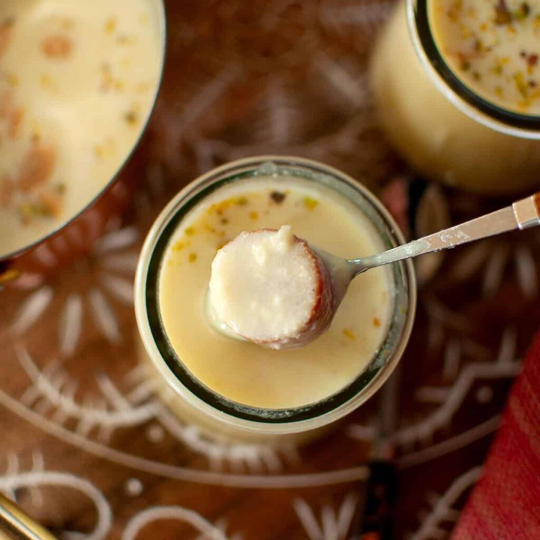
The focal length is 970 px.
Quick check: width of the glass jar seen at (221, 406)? 8.2 cm
